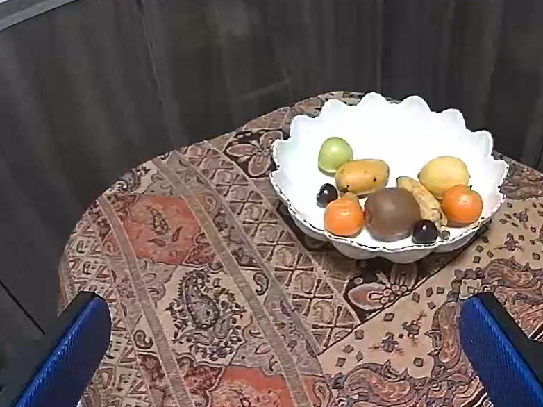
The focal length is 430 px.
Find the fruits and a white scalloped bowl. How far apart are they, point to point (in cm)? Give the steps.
Fruits: pixel (391, 196), depth ≈ 45.8 cm
White scalloped bowl: pixel (488, 158), depth ≈ 48.9 cm
Difference across the image ≈ 14.3 cm
Depth difference = 48.9 - 45.8 = 3.1 cm
Distance = sqrt(difference across the image^2 + depth difference^2) = sqrt(14.3^2 + 3.1^2) = 14.6 cm
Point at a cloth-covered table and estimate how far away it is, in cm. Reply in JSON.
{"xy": [221, 397], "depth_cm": 34.5}
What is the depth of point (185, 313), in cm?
41.7
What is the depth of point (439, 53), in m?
0.68
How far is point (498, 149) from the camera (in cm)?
65.0
